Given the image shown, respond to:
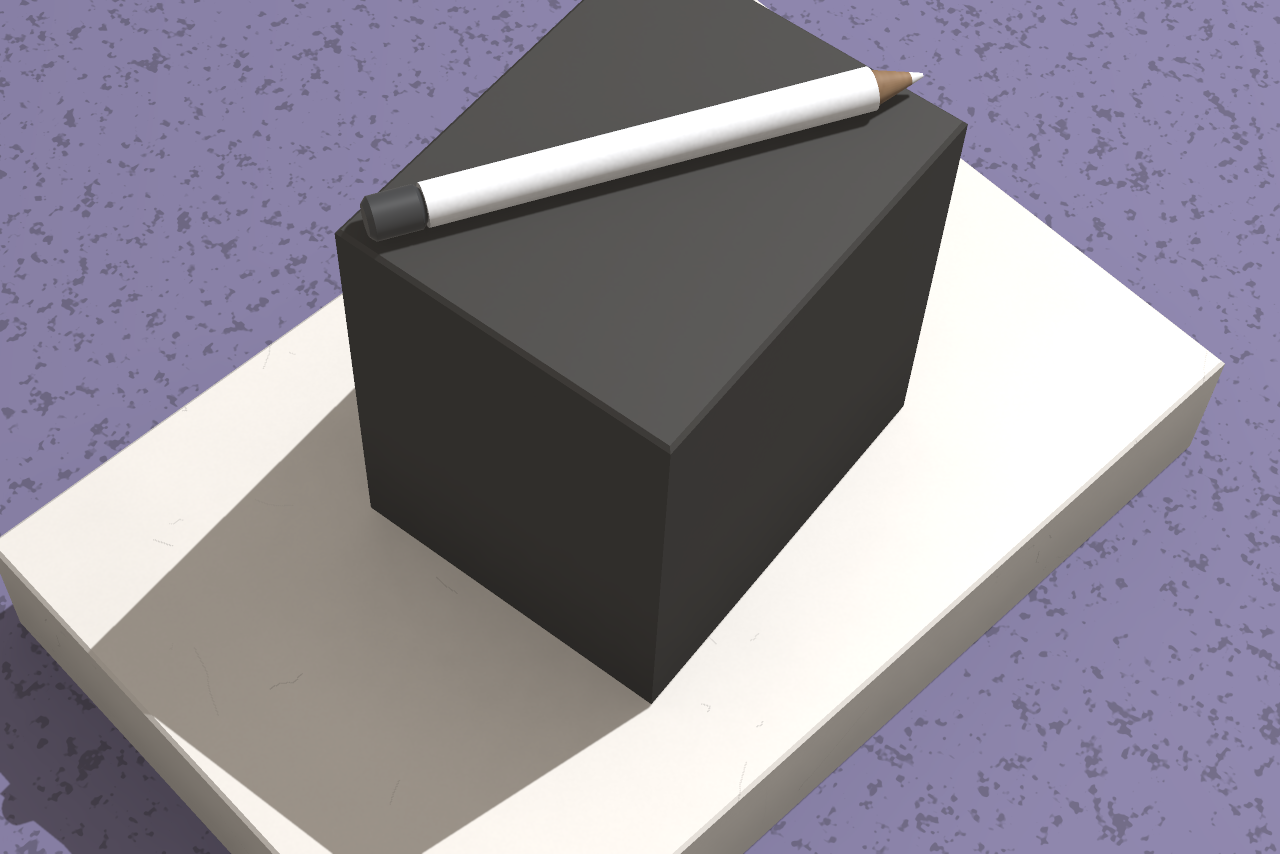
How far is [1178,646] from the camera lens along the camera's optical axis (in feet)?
1.61

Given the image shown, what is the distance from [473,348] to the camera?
384mm

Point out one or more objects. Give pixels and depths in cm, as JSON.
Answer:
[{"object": "pen", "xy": [628, 151], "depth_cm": 38.9}]

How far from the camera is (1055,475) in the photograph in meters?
0.47

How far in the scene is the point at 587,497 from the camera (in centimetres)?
39.6

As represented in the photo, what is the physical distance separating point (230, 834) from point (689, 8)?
0.584 ft

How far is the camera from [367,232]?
0.38 m

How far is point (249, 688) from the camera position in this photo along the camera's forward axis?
44.2 cm

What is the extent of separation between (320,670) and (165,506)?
0.160 ft

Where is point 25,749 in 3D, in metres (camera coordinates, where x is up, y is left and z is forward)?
(-0.065, 0.124, 0.470)

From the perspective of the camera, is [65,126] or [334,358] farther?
[65,126]

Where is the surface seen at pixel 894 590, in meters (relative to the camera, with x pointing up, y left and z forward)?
(-0.032, -0.050, 0.457)

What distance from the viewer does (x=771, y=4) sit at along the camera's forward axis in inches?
23.02

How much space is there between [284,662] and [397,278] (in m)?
0.10

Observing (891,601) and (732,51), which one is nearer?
(732,51)

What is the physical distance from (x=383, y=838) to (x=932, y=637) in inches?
4.51

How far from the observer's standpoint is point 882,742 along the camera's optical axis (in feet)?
1.56
